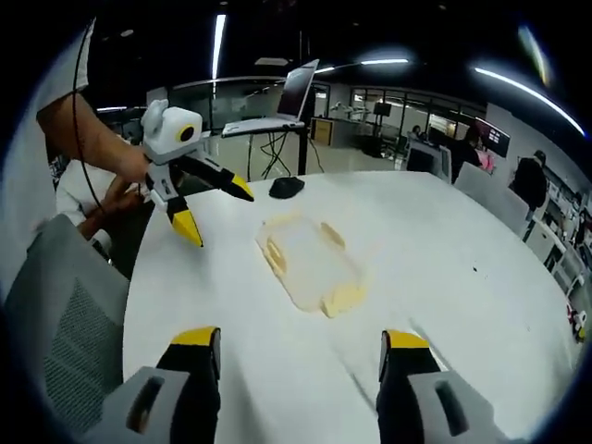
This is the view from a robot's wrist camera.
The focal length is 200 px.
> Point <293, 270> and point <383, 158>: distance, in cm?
469.7 centimetres.
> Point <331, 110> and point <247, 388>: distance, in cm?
599.4 centimetres.
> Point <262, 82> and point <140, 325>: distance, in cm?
598.3 centimetres.
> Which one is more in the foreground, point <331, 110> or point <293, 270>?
Point <293, 270>.
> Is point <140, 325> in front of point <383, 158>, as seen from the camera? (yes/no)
Yes.
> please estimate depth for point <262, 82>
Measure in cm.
414.8 centimetres.
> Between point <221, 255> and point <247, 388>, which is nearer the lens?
Point <247, 388>.
